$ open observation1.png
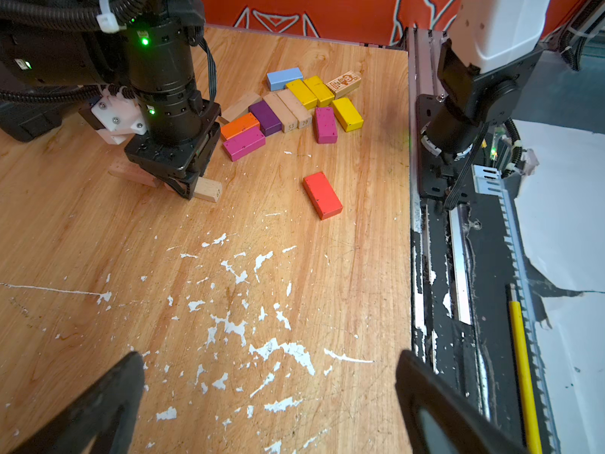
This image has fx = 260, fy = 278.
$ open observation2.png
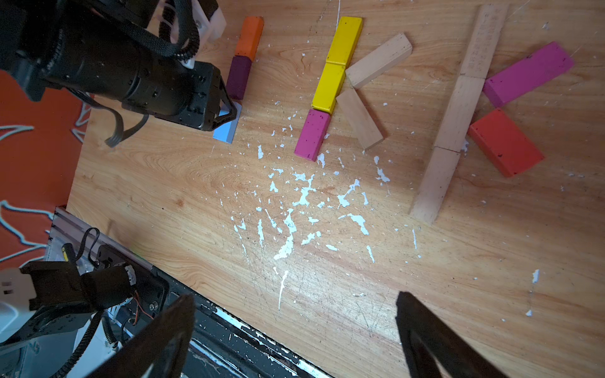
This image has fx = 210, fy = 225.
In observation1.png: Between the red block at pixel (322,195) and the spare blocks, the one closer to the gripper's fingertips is the red block.
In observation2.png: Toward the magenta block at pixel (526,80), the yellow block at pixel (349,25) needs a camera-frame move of 15.6 centimeters to the right, 10.0 centimeters down and 7.1 centimeters back.
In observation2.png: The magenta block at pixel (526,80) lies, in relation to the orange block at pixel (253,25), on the right side of it in the image.
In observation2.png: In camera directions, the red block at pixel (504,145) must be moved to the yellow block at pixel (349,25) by 13.6 centimeters to the left, 15.9 centimeters up and 7.0 centimeters forward.
